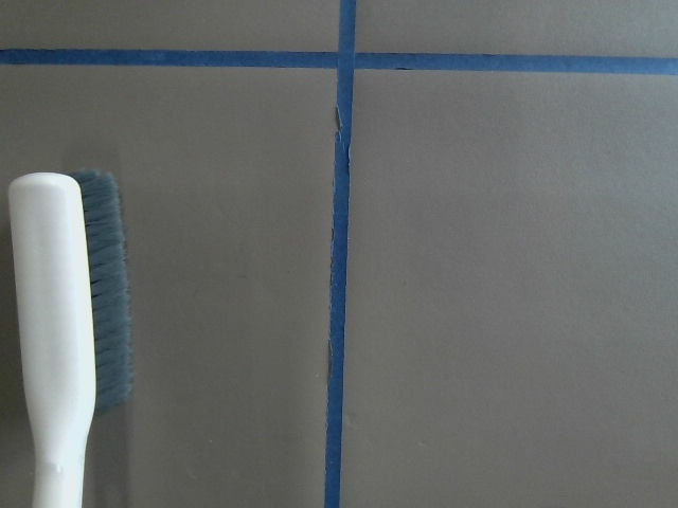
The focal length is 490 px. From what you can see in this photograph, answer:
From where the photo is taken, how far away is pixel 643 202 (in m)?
0.303

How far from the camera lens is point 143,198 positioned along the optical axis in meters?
0.316

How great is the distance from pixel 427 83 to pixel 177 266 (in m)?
0.197

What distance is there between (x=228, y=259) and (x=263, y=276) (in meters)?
0.025

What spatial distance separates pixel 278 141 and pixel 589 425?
0.879 feet

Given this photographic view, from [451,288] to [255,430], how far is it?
0.157 meters

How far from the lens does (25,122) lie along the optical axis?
31.7 centimetres

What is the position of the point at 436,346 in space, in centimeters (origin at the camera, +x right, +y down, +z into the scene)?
(6.2, 6.0, 31.2)

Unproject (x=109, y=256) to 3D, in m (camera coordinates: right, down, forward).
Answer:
(-0.146, 0.003, 0.310)

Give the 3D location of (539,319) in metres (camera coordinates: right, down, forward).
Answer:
(0.126, 0.042, 0.309)

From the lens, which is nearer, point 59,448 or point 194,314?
point 59,448

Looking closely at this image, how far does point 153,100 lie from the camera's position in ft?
1.025

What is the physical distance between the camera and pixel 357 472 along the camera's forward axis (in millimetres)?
318

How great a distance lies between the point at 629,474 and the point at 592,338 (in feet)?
0.300

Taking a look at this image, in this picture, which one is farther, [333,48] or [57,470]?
[333,48]

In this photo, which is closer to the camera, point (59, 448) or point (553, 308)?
point (59, 448)

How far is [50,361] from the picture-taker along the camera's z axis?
0.264 m

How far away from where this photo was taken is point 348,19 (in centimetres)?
30.5

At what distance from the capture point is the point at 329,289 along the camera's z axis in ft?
1.028

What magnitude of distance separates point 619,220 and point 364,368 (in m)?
0.184

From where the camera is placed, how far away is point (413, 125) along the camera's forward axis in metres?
0.306
